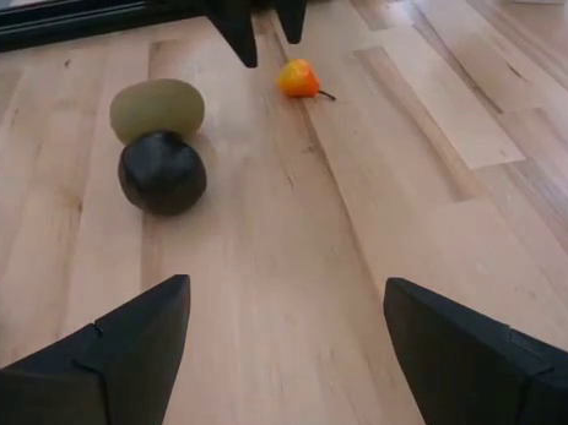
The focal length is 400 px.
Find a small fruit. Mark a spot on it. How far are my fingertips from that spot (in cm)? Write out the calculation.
Where the fingertips would meet: at (296, 291), depth ≈ 10.9 cm
Small fruit: at (160, 164), depth ≈ 24.8 cm
Ahead = object depth - fingertip depth = 24.8 - 10.9 = 13.9 cm
Right of the fingertips ≈ -7.1 cm
Down from the fingertips ≈ -5.5 cm
Distance = √(ahead² + right² + down²) = √(13.9² + (-7.1)² + (-5.5)²) = 16.5 cm
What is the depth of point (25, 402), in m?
0.043
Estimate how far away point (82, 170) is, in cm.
31.8
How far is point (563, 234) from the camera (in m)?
0.239
